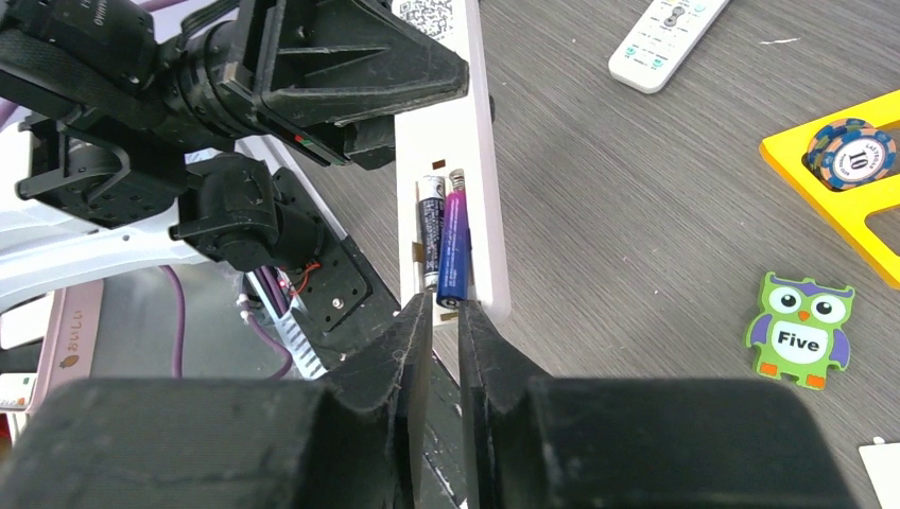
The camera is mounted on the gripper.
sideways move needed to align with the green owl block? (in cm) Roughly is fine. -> right: 22
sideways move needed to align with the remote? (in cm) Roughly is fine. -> right: 17
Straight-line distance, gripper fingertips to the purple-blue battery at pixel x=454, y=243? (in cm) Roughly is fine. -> 2
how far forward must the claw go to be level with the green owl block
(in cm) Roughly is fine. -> 7
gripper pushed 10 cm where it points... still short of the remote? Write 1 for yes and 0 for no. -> 1
